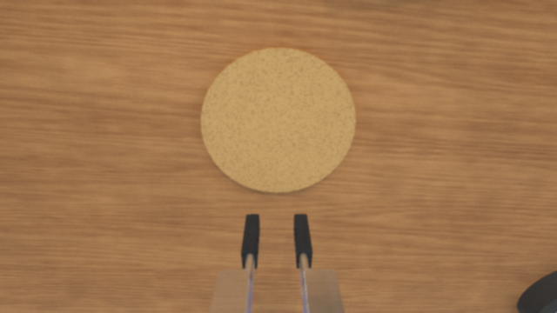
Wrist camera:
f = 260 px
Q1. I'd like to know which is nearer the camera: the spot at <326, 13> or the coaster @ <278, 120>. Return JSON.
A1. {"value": "spot at <326, 13>"}

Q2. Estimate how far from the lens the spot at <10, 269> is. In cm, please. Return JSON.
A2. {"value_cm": 20.0}

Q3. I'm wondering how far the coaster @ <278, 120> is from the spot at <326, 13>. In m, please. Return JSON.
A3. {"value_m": 0.057}

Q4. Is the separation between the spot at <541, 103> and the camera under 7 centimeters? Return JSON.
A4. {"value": false}

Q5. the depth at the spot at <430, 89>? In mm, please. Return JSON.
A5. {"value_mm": 141}

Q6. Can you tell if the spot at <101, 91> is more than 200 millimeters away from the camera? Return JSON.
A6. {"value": false}

